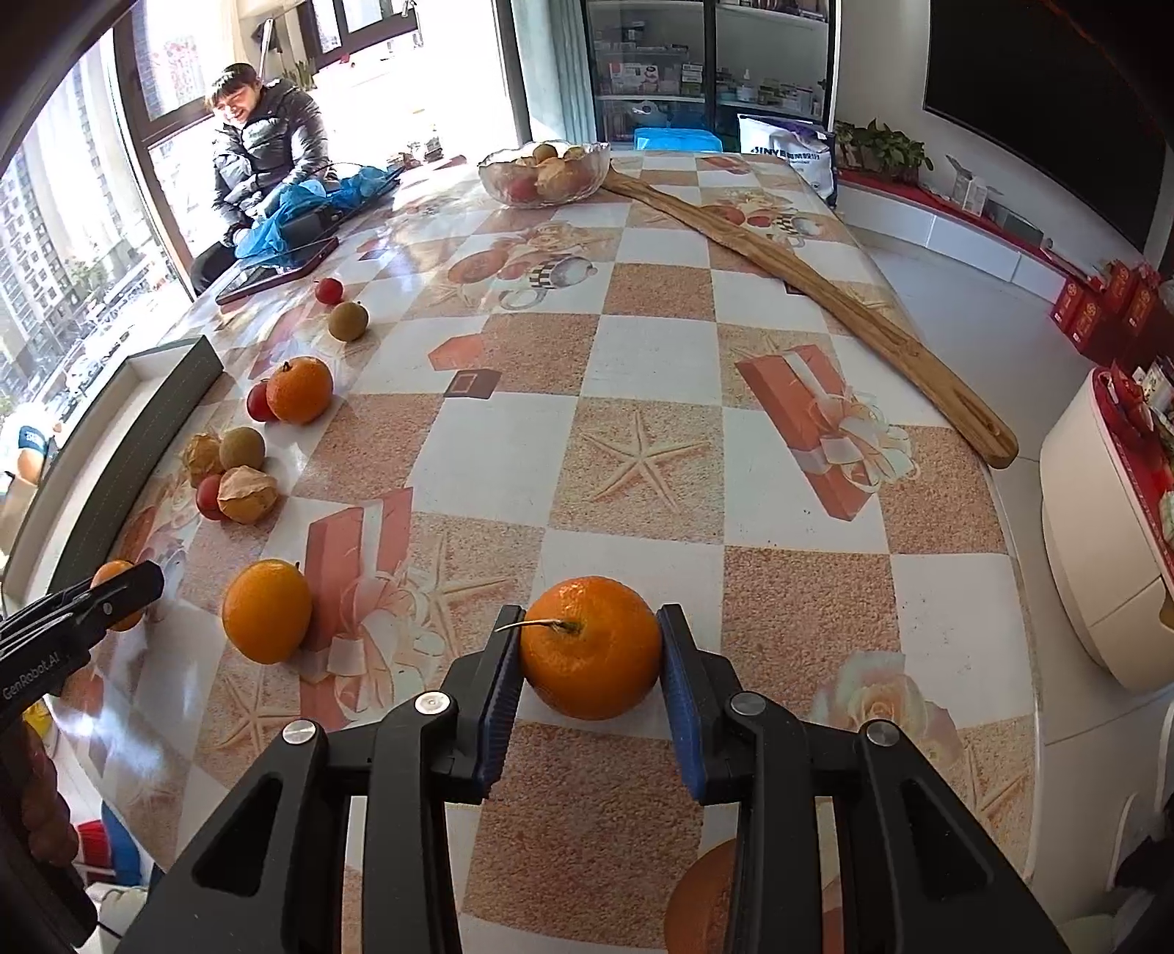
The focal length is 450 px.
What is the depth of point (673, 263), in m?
0.261
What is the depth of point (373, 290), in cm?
28.1
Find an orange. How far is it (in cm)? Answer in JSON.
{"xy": [593, 664], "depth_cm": 9.5}
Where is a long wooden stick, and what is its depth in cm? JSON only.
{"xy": [963, 409], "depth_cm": 15.9}
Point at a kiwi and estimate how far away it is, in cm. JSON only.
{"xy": [242, 445], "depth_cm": 17.5}
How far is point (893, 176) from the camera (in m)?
1.231
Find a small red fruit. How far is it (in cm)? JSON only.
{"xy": [258, 409], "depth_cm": 19.8}
